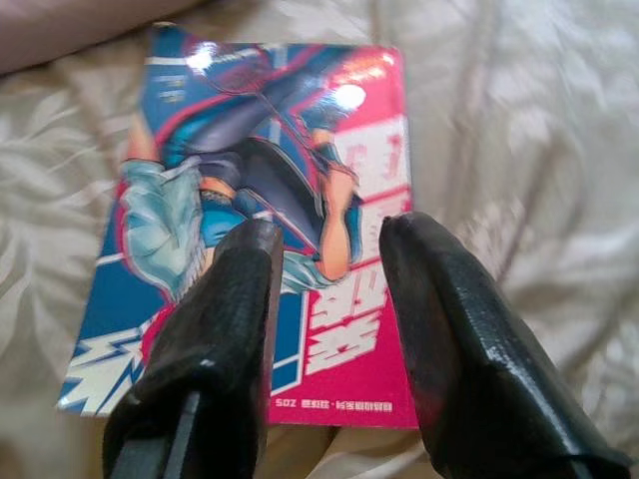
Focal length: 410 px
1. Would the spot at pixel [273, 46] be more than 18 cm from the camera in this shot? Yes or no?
Yes.
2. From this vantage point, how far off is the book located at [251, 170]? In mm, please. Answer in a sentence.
The book located at [251, 170] sits 203 mm from the camera.
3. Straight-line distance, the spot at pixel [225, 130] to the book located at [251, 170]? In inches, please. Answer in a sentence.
From the spot at pixel [225, 130] to the book located at [251, 170] it is 1.2 in.
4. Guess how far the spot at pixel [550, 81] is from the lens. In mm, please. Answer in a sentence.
From the lens, the spot at pixel [550, 81] is about 227 mm away.
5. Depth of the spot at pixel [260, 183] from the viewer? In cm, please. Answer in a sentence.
The spot at pixel [260, 183] appears at a camera distance of 20.0 cm.
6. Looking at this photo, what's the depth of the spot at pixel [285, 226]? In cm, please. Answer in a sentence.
The spot at pixel [285, 226] appears at a camera distance of 19.2 cm.
